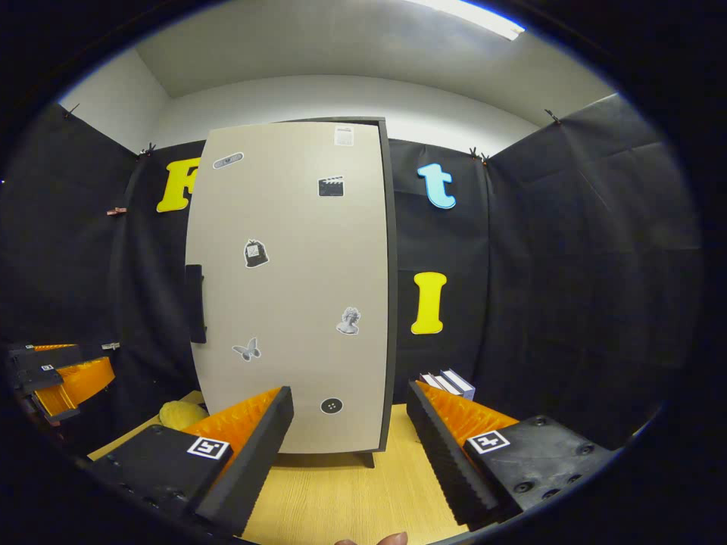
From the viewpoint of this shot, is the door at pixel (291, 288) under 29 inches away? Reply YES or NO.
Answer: YES
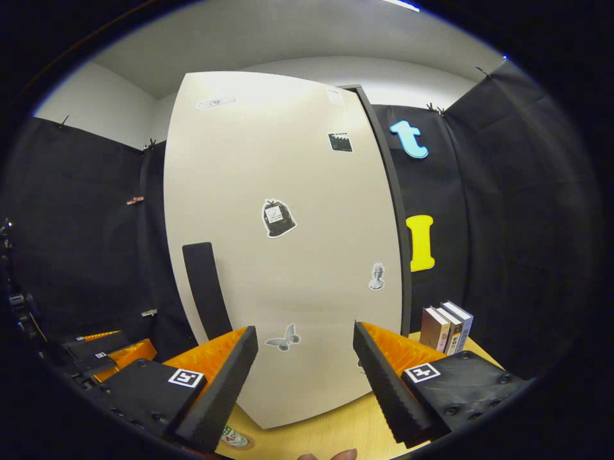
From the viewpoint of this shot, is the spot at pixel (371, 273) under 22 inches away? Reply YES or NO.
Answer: YES
